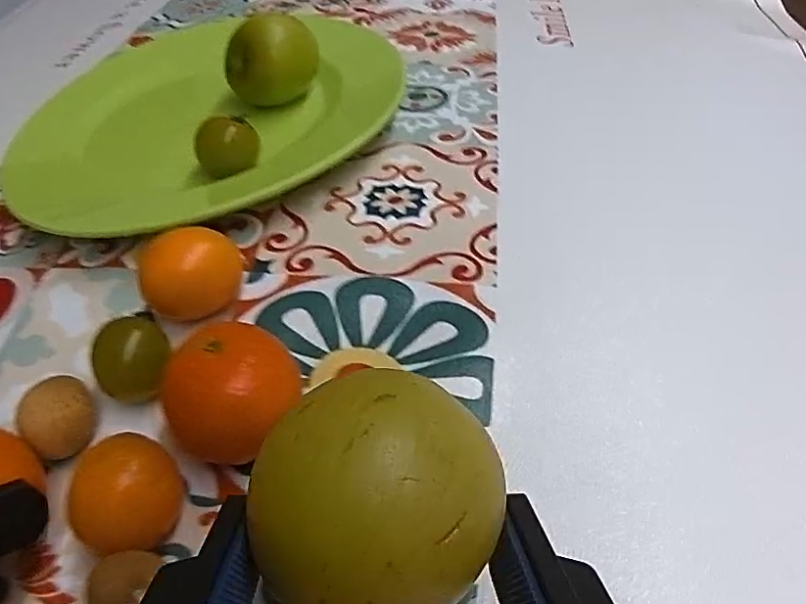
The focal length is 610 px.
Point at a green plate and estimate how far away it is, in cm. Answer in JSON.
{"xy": [102, 161], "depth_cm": 28.6}
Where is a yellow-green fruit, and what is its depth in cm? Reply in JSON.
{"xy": [379, 492], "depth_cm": 9.2}
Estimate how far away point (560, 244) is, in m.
0.227
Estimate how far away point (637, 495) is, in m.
0.161
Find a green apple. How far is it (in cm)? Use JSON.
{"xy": [270, 55], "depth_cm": 26.7}
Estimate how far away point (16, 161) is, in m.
0.273
